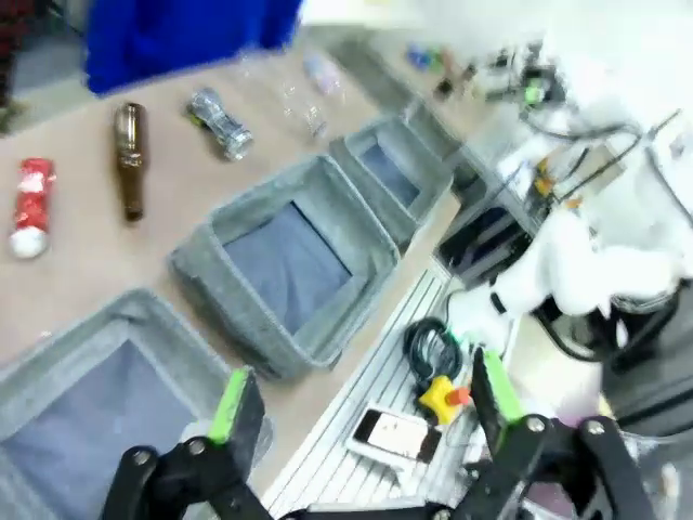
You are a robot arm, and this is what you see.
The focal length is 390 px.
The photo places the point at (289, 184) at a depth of 22 inches.
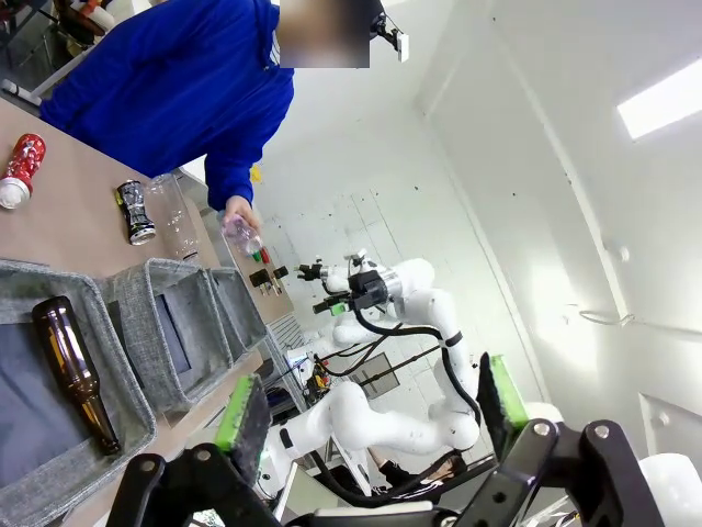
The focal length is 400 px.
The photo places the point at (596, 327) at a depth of 95 inches.
